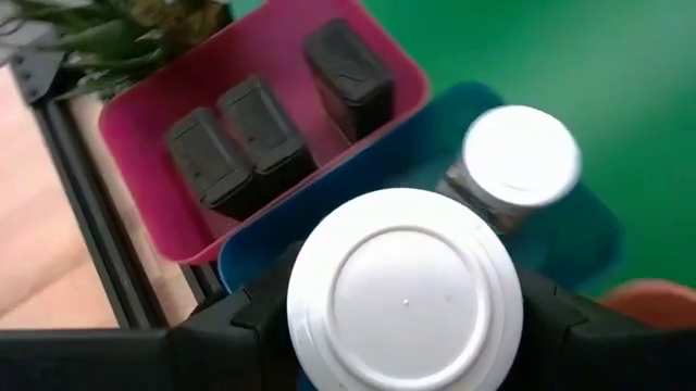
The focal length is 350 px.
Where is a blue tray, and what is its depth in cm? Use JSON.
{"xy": [567, 242], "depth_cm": 21.9}
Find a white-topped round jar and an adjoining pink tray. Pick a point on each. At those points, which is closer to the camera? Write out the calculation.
White-topped round jar: pixel (405, 297), depth ≈ 6.5 cm
Adjoining pink tray: pixel (255, 48), depth ≈ 25.6 cm
Depths: 6.5 < 25.6
Closer to the camera: white-topped round jar
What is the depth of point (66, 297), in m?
0.28
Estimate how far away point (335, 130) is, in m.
0.28
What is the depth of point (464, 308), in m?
0.06
